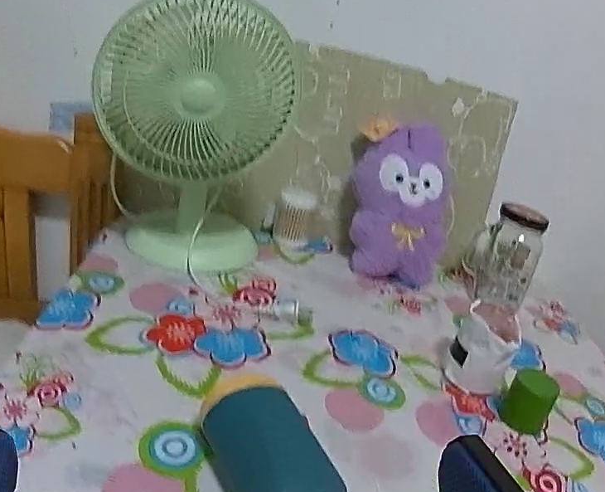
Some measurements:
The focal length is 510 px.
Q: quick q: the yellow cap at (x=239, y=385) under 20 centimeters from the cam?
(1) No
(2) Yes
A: (1)
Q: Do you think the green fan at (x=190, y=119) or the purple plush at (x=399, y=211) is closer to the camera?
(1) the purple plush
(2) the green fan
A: (2)
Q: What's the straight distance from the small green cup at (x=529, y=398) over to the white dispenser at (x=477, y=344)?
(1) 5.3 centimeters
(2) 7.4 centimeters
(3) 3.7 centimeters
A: (2)
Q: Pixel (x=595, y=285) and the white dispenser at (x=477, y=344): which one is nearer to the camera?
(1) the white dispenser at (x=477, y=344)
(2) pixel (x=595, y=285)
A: (1)
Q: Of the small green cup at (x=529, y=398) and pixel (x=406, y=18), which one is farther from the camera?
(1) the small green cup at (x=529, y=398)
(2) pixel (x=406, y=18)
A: (2)
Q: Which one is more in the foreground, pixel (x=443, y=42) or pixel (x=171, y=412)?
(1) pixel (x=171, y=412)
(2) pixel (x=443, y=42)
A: (1)
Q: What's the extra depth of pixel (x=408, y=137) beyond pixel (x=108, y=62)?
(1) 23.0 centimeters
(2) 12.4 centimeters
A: (1)
